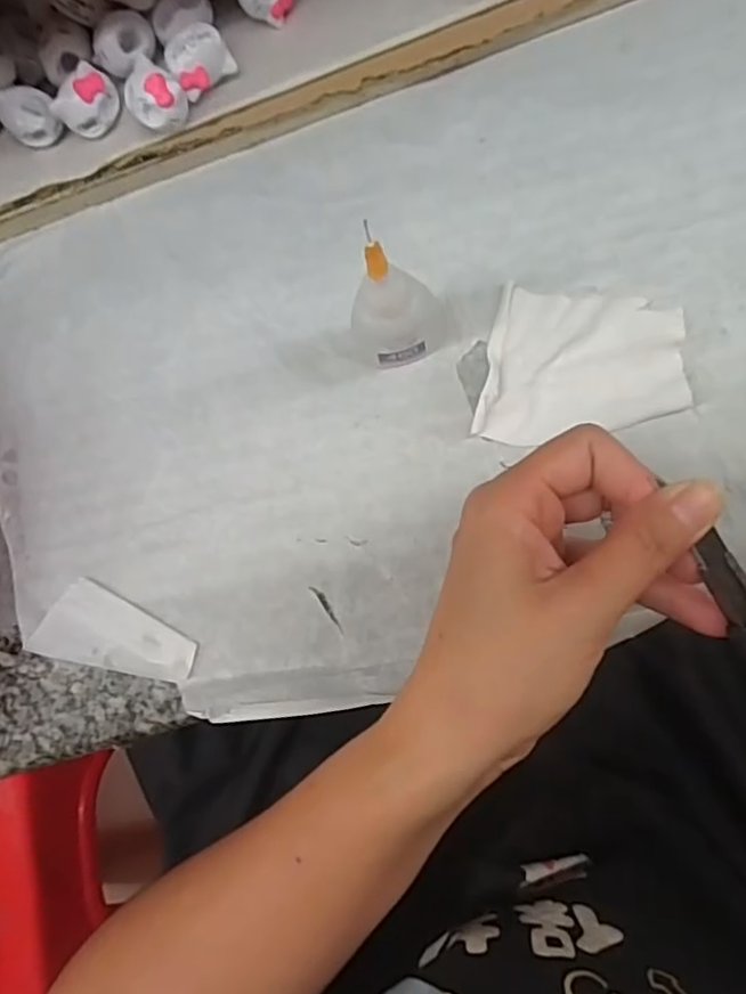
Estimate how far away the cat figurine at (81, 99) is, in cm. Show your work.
Edge pixels: (61, 85), (115, 123)
Real size ≈ 2.8 cm
Size in pixels = √((115 − 61)² + (123 − 85)²) = 66 px
Focal length ≈ 670 px
Depth = focal length × real size ÷ size in pixels = 670 × 2.8 ÷ 66 = 28.4 cm
